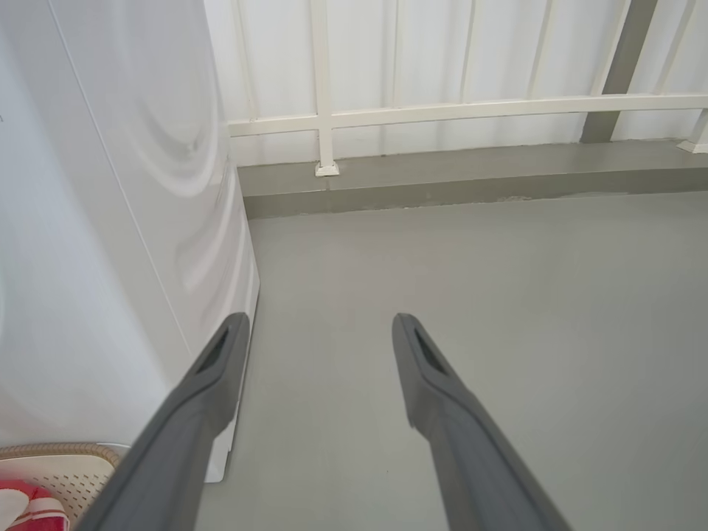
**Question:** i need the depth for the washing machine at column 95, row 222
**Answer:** Approximately 20.7cm

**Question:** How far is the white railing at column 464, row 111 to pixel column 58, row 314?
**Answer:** Approximately 98.0cm

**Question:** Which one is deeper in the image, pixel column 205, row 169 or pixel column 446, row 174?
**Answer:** Pixel column 446, row 174

